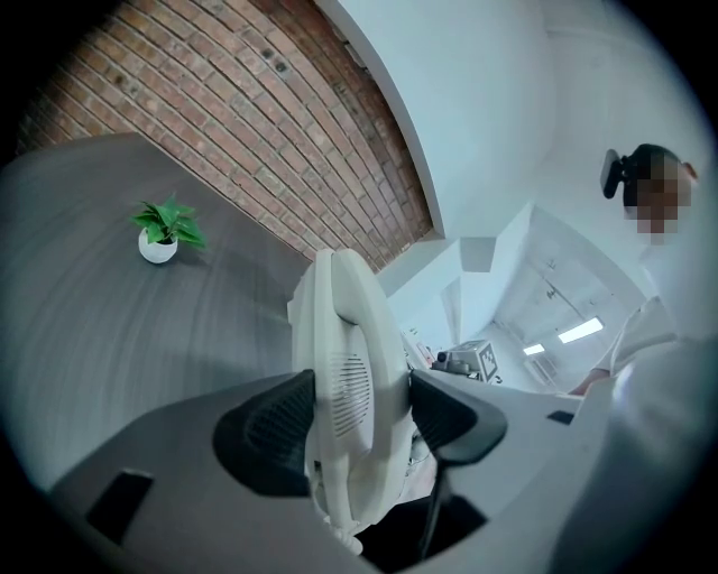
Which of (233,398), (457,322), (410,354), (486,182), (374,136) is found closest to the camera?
(233,398)

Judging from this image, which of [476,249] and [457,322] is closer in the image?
[476,249]

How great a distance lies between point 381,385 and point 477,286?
6.929ft

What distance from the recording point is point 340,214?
727 mm

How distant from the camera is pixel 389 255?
103.9 centimetres

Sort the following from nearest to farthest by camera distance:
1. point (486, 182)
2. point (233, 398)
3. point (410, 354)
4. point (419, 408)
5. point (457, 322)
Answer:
point (233, 398) → point (419, 408) → point (486, 182) → point (410, 354) → point (457, 322)

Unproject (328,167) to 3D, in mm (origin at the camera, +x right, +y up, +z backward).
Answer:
(-123, 461, -568)

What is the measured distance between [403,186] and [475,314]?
284.1 centimetres

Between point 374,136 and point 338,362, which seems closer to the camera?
point 338,362

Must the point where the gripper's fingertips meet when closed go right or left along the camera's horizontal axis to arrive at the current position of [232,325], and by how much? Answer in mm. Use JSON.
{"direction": "left", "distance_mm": 219}

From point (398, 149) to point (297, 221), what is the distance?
54.3cm

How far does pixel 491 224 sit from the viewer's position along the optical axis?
798 mm

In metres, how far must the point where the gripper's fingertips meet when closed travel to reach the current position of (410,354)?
1.678

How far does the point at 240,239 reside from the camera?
1.359 ft

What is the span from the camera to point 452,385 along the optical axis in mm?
66

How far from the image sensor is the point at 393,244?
99.2cm

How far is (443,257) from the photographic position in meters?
0.956

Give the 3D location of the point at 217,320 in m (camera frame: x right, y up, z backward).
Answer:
(-0.225, -0.053, -0.218)

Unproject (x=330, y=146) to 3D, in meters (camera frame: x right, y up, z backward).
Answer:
(-0.110, 0.522, -0.516)

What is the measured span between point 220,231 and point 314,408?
1.569 ft

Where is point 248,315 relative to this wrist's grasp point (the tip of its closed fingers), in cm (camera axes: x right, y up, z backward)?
(-21.8, -0.1, -17.3)

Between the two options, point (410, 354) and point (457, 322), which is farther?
point (457, 322)

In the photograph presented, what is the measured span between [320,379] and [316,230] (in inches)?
28.71

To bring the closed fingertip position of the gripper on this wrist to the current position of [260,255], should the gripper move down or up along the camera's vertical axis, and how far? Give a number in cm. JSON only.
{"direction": "up", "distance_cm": 14.8}

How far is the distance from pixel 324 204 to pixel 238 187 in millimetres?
342

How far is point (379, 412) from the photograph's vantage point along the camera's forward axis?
7.8 cm

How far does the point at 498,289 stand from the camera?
2434 mm
